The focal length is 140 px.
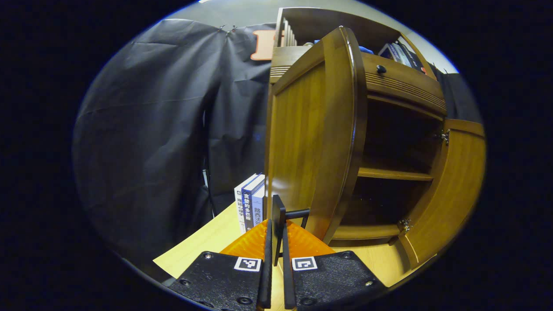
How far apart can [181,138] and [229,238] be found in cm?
47.8

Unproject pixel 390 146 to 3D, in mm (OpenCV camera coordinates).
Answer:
(508, -47, 473)

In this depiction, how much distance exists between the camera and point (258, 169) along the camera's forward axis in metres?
0.71

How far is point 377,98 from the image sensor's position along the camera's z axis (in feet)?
0.75

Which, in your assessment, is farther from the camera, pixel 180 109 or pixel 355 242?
pixel 180 109

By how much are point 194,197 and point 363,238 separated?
2.575ft

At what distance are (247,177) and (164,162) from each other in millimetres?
429

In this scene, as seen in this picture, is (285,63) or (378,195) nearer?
(285,63)

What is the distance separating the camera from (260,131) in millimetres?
672

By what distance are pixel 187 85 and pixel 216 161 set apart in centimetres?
43.8

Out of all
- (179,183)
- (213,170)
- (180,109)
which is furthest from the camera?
(213,170)

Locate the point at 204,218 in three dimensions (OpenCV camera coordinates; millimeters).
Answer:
(-432, 425, 683)

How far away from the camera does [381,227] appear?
34.4 centimetres

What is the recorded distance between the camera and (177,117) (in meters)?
0.43

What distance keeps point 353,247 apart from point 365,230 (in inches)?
3.89

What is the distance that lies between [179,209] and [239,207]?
1.201 feet

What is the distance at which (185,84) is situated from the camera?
41.9 centimetres

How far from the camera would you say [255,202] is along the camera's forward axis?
1.278 feet

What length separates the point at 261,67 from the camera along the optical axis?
58.8cm

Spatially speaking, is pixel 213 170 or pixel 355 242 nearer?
pixel 355 242

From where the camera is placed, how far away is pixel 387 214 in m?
0.41

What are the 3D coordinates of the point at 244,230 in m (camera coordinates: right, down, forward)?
(-0.124, 0.323, 0.453)

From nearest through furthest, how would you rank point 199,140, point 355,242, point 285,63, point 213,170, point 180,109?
point 285,63, point 355,242, point 180,109, point 199,140, point 213,170
